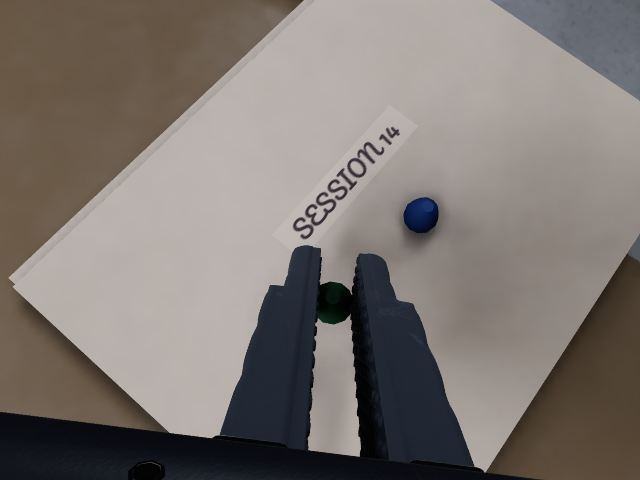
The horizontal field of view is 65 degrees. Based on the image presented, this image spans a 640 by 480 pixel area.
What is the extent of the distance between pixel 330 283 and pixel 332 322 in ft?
0.054

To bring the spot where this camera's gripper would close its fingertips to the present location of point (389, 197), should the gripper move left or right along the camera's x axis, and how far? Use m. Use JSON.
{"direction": "right", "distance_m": 0.030}

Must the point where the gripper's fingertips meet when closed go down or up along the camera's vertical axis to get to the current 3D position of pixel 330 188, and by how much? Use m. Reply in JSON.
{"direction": "up", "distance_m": 0.042}

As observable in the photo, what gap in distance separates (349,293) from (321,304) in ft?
0.047

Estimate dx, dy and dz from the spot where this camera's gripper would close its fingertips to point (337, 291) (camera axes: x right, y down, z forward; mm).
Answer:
(0, 5, -11)

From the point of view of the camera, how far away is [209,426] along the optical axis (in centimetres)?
22.7

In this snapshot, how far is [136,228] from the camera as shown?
0.253 metres

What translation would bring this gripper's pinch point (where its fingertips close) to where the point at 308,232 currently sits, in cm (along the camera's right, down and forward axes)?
(-1.2, -1.9, 4.9)

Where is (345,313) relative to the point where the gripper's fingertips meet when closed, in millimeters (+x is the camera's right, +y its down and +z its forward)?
(4, 14, -5)

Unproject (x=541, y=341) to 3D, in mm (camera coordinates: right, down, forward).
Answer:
(109, 50, 248)

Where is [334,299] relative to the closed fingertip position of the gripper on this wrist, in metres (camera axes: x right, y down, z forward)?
(-0.001, 0.008, -0.012)

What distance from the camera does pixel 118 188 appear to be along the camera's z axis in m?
0.258

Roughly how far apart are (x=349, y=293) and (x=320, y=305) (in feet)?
0.047

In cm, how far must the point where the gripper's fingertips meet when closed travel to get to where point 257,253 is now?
5.9

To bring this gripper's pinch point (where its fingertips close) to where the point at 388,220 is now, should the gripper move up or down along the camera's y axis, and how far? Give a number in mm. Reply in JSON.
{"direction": "up", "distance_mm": 25}

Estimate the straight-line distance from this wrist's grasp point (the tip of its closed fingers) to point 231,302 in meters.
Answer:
0.064

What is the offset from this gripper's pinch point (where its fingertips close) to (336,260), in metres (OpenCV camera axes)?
(0.002, -0.005, 0.046)

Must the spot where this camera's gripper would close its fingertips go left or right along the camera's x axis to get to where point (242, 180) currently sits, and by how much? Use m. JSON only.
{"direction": "left", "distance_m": 0.047}

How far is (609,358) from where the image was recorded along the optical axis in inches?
10.13

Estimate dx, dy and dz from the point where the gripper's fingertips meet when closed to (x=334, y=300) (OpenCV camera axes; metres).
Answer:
(-0.001, 0.008, -0.012)
